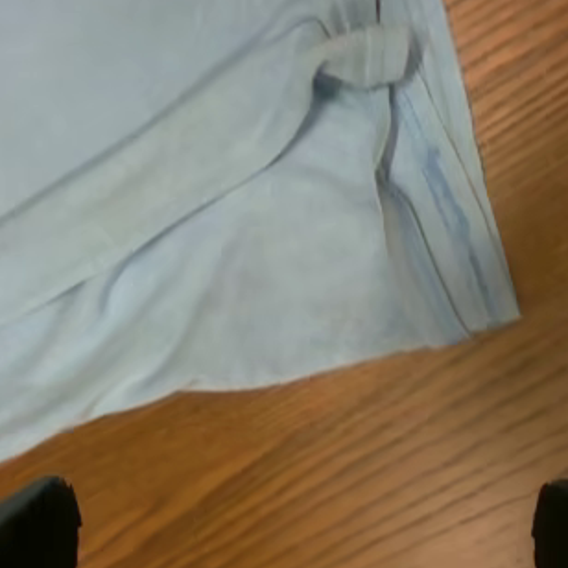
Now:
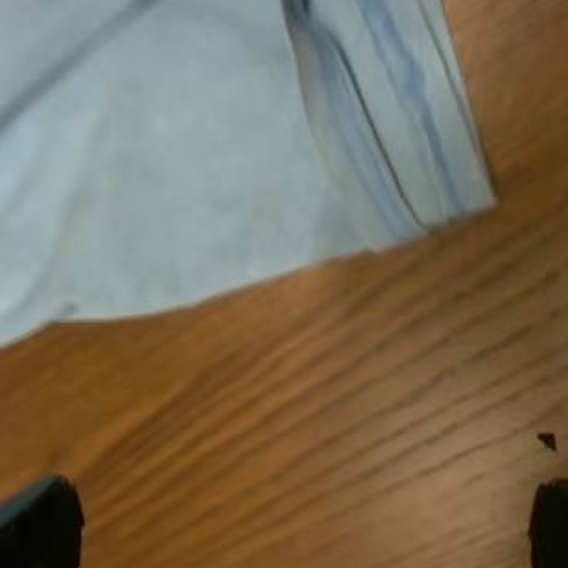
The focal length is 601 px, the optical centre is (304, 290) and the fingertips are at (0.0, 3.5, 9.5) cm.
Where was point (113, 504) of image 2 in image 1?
[206, 541]
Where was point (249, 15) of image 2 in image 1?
[346, 177]
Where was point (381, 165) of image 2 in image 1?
[439, 287]
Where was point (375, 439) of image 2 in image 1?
[424, 493]
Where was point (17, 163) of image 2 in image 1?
[160, 270]
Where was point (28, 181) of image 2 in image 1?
[169, 284]
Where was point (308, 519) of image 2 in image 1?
[368, 559]
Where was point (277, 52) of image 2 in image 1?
[366, 204]
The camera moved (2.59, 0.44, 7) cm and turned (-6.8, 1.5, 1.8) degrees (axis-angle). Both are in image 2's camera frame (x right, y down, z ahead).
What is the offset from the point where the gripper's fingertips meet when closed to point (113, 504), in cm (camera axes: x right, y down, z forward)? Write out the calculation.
In image 1: (206, 541)
Lens distortion: small
Without the rotation = (206, 541) rotated by (6.8, -1.5, -1.8) degrees = (201, 465)
Shift in x = 201 - 113 = 88 px
Pixels from centre = 201 - 304 = -103 px
Depth = (focal length * move right - pixels from centre * move ahead) / shift = (601 * 2.59 - (-103) * 7) / 88 = (1556.59 - (-721)) / 88 = 2277.59 / 88 = 25.9 cm
Right of the camera = (x - centre x) * depth / focal length = (113 - 304) * 25.9 / 601 = -8.2 cm
Down from the camera = (y - centre y) * depth / focal length = (504 - 290) * 25.9 / 601 = 9.2 cm
Offset = (right, down, depth) - fingertips = (-8.2, 9.2, 25.9) - (0.0, 3.5, 9.5) = (-8.2, 5.7, 16.4) cm
If I closed now, would that point be between the fingertips? no
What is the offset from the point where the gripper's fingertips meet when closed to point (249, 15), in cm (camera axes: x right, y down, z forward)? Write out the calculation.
In image 1: (346, 177)
Lens distortion: small
Without the rotation = (346, 177) rotated by (6.8, -1.5, -1.8) degrees = (326, 100)
Shift in y = 100 - 15 = 85 px
Pixels from centre = 100 - 290 = -190 px
Depth = (focal length * move down - pixels from centre * move ahead) / shift = (601 * 0.44 - (-190) * 7) / 85 = (264.44 - (-1330)) / 85 = 1594.44 / 85 = 18.8 cm
Right of the camera = (x - centre x) * depth / focal length = (249 - 304) * 18.8 / 601 = -1.7 cm
Down from the camera = (y - centre y) * depth / focal length = (15 - 290) * 18.8 / 601 = -8.6 cm
Offset = (right, down, depth) - fingertips = (-1.7, -8.6, 18.8) - (0.0, 3.5, 9.5) = (-1.7, -12.1, 9.3) cm
If I closed now, would that point be between the fingertips? no
